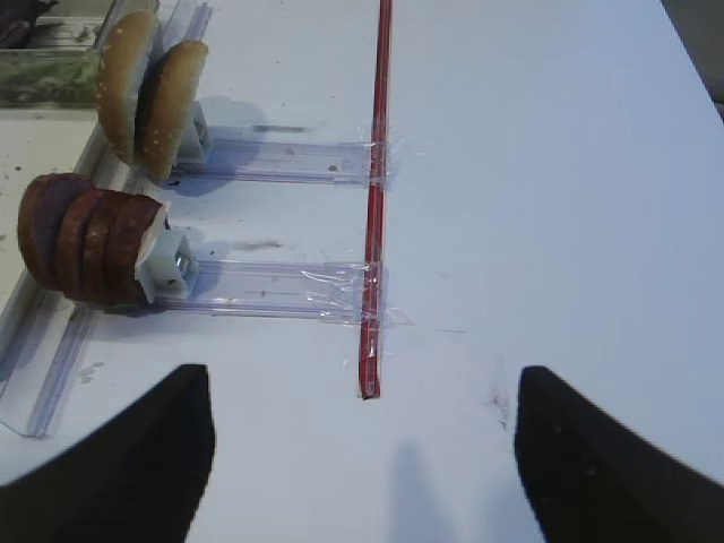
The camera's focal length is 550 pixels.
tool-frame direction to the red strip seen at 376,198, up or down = down
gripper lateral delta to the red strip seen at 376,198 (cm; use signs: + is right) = 1.0
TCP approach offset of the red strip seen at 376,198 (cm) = 27.0
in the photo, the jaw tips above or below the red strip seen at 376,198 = below
